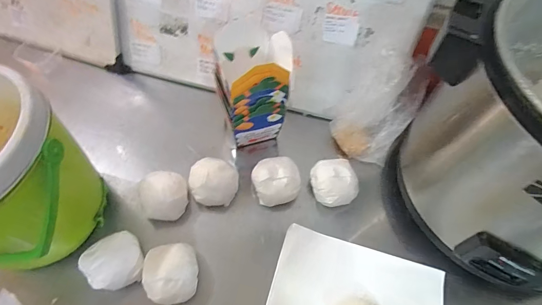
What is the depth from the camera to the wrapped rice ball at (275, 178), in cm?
61.4
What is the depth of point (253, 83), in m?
0.540
